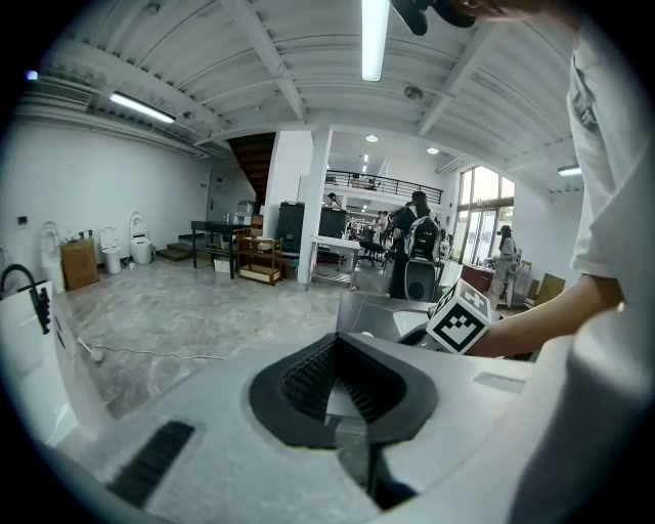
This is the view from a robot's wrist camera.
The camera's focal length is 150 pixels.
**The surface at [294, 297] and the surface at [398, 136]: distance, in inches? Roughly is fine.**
The straight-line distance between the surface at [294, 297] and the surface at [398, 136] is 118 inches.

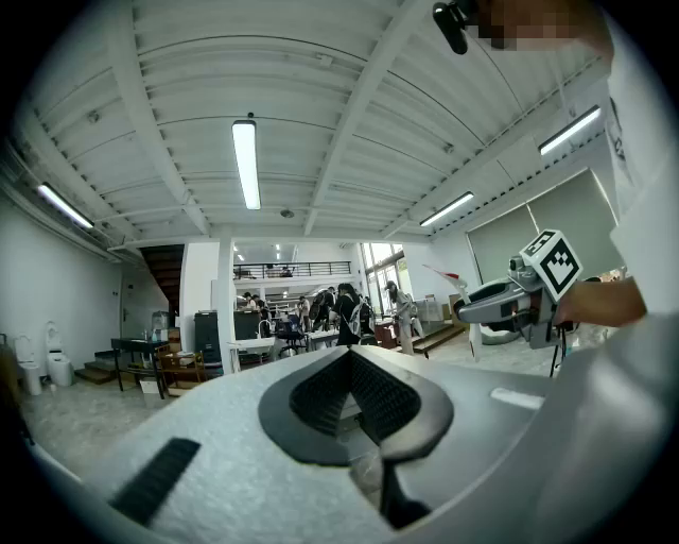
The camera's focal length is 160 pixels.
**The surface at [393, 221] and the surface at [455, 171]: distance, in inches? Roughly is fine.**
The straight-line distance between the surface at [393, 221] and the surface at [455, 171] is 68 inches.

